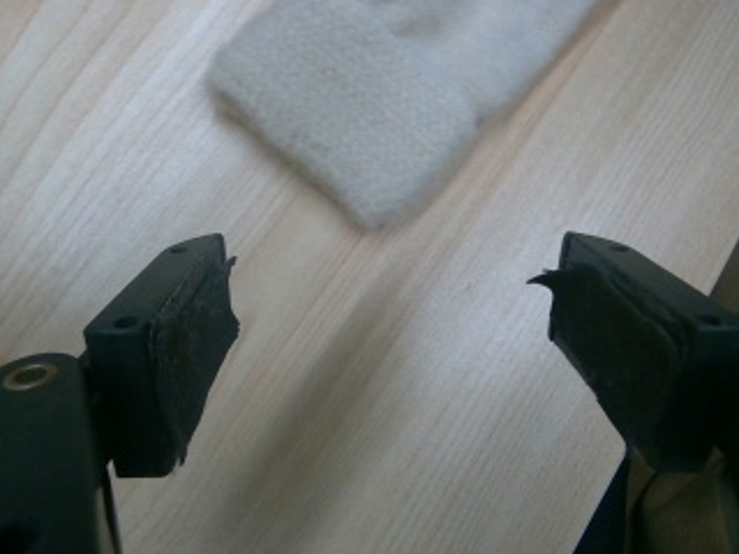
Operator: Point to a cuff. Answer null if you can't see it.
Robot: (x=356, y=105)
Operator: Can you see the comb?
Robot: no
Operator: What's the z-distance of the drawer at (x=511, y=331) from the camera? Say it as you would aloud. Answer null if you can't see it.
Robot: null
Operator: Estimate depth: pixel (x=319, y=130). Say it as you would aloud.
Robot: one hundred fifty-two millimetres
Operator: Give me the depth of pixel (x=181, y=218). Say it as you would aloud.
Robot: one hundred fifty-seven millimetres
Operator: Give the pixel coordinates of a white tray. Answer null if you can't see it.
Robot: null
